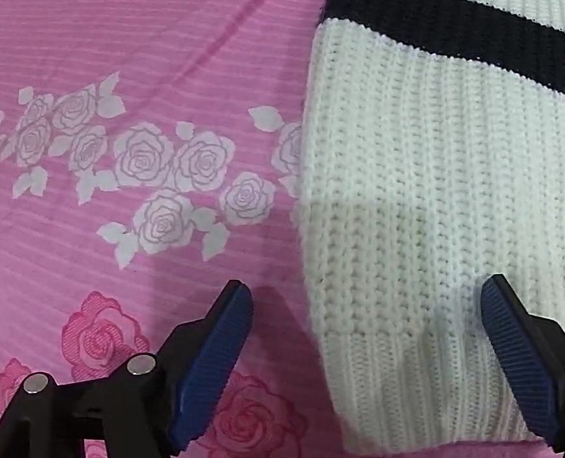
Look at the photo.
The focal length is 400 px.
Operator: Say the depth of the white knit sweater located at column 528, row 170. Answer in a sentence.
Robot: From where the picture was taken, the white knit sweater located at column 528, row 170 is about 119 millimetres away.
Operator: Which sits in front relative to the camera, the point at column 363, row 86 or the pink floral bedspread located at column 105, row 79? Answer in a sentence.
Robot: Looking at the point at column 363, row 86 and the pink floral bedspread located at column 105, row 79, the camera sits closer to the point at column 363, row 86.
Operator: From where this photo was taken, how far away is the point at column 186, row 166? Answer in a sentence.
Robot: The point at column 186, row 166 appears at a camera distance of 145 millimetres.
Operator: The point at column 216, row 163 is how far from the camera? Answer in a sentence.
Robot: The camera sees the point at column 216, row 163 at a depth of 144 millimetres.
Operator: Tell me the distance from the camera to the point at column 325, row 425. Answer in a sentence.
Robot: In this image, the depth of the point at column 325, row 425 is roughly 111 millimetres.
